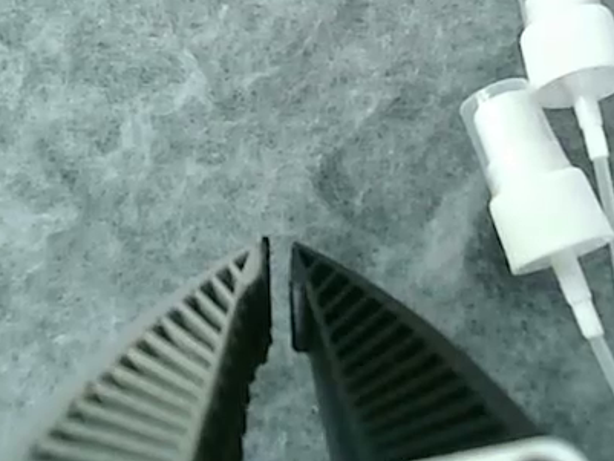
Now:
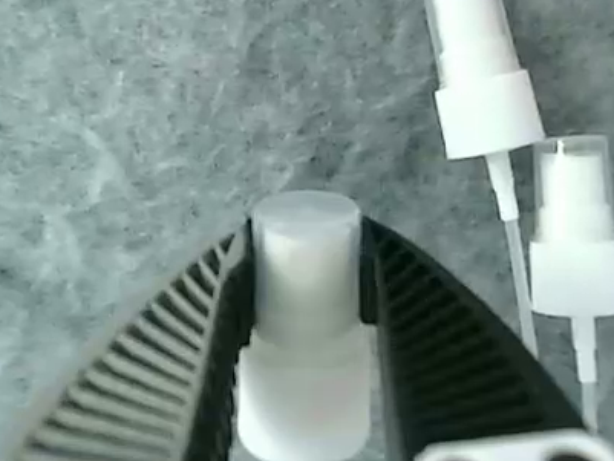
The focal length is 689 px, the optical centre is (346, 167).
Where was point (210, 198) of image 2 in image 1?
[290, 125]
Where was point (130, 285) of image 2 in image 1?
[194, 199]
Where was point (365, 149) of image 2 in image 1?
[450, 92]
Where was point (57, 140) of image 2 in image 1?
[151, 59]
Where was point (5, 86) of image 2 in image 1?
[115, 12]
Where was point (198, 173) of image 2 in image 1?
[281, 101]
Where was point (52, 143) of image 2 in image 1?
[146, 61]
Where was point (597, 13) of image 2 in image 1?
out of view
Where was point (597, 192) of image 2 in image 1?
out of view
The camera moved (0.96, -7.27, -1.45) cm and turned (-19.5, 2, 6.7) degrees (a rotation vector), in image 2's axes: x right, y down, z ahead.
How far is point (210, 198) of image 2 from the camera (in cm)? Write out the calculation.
Match in image 1: (290, 125)
Lens distortion: small
Without the rotation = (290, 125) rotated by (19.5, -2, -6.7) degrees = (240, -116)
Shift in y = -116 - 198 = -314 px
Pixels from centre = -116 - 167 = -283 px
Depth = (focal length · move down - pixels from centre · move ahead) / shift = (689 · (-7.27) - (-283) · (-1.45)) / (-314) = (-5009.03 - 410.35) / (-314) = -5419.38 / (-314) = 17.3 cm
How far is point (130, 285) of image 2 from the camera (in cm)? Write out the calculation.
Match in image 1: (194, 199)
Lens distortion: small
Without the rotation = (194, 199) rotated by (19.5, -2, -6.7) degrees = (153, -21)
Shift in y = -21 - 285 = -306 px
Pixels from centre = -21 - 167 = -188 px
Depth = (focal length · move down - pixels from centre · move ahead) / shift = (689 · (-7.27) - (-188) · (-1.45)) / (-306) = (-5009.03 - 272.6) / (-306) = -5281.63 / (-306) = 17.3 cm
